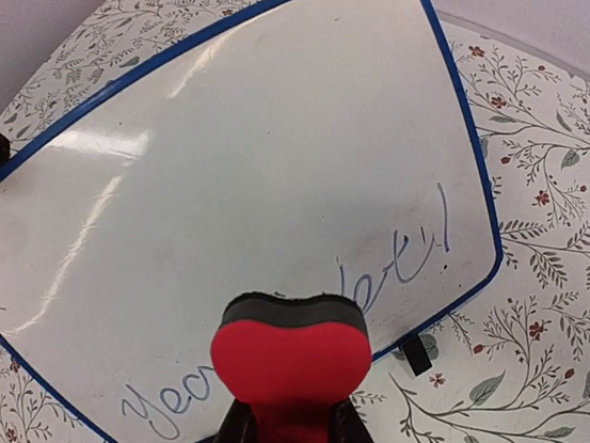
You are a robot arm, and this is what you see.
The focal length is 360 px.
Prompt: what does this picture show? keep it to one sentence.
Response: a gripper holding a red and dark grey eraser-like object in front of a blue-edged whiteboard with handwriting on it, against a floral background.

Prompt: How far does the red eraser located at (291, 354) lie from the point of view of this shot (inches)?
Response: 3.1

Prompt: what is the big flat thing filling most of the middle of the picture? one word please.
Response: whiteboard

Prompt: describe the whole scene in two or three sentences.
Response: a whiteboard with a blue border sits tilted in view, with some blue-grey handwriting along its lower part. a red object with a dark grey pad, which looks like an eraser, is held by black gripper fingers at the bottom and covers part of the writing. behind the board is a pale surface with a pattern of leafy branches and small red flowers.

